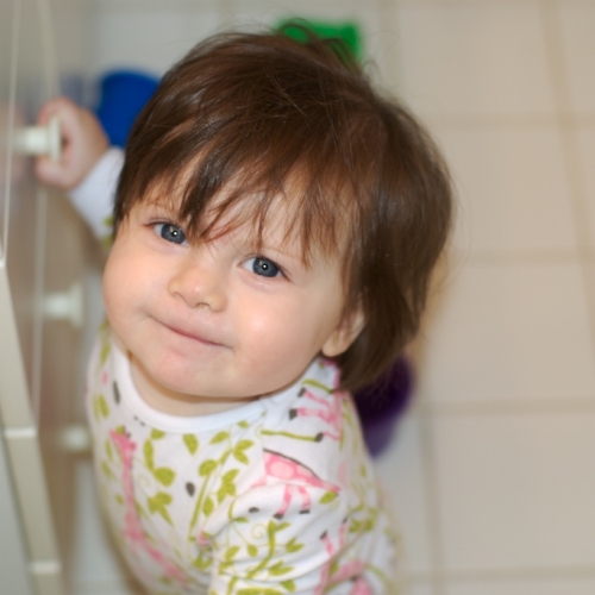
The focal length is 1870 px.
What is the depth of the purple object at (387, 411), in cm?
115.6
